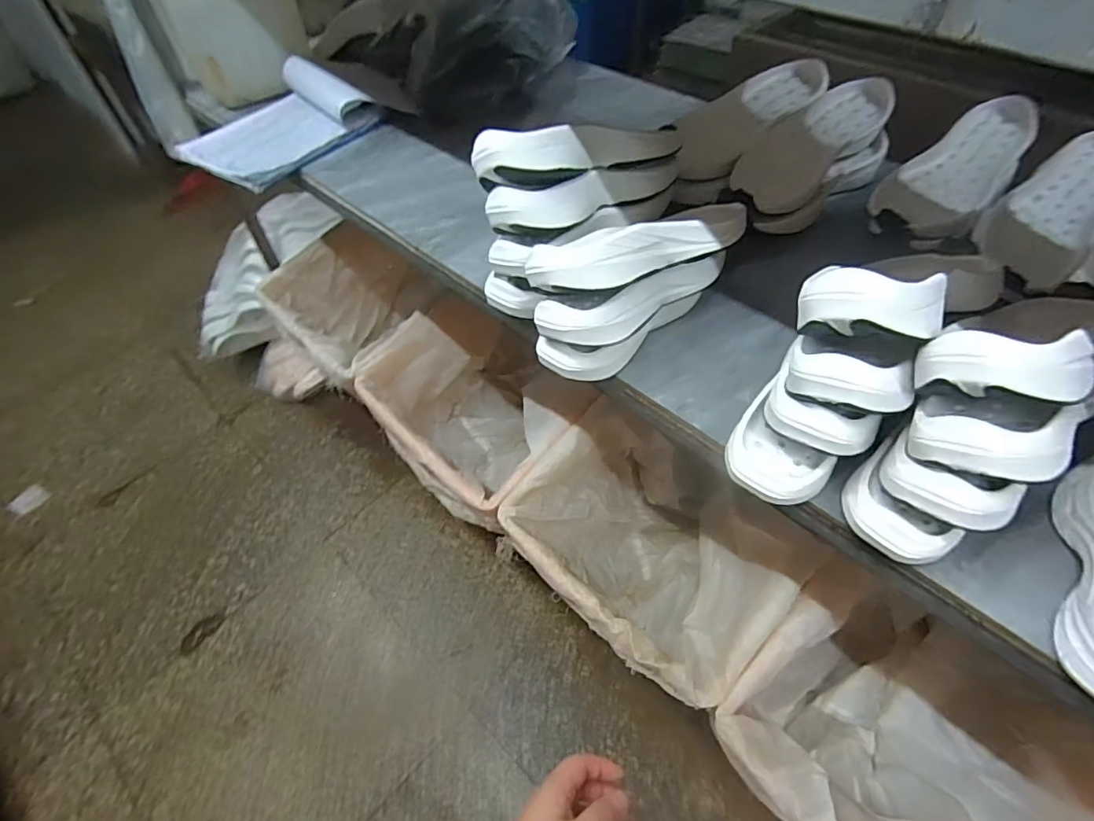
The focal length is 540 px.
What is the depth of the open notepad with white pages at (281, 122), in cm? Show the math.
Endpoints: (173, 156), (381, 115)
Physical size ~ 36.1 cm
Apparent size = sqrt((381 - 173)**2 + (156 - 115)**2) = 212 px
Depth = focal length * physical size / apparent size = 540 * 36.1 / 212 = 92.0 cm
